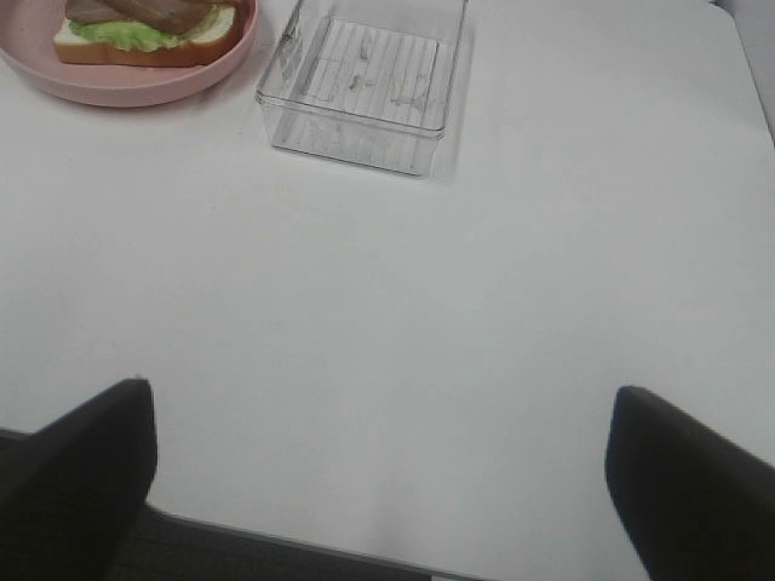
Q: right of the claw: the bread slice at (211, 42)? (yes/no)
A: no
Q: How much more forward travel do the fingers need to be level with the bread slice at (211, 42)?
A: 404 millimeters
